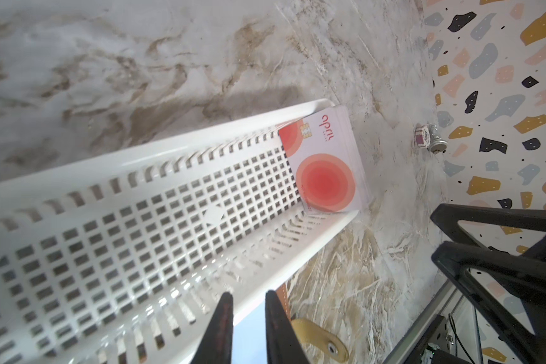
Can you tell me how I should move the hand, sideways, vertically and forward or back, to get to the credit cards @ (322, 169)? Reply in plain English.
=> 2.7 inches right, 0.5 inches up and 4.6 inches forward in the hand's frame.
